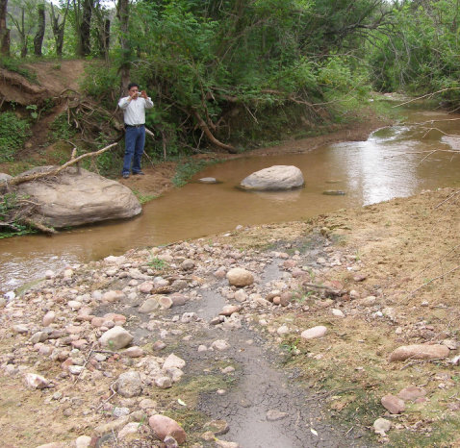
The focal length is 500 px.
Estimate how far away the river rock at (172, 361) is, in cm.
321.9
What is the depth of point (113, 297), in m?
4.254
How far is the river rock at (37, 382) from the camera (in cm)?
296.9
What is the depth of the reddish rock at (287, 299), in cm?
402.7
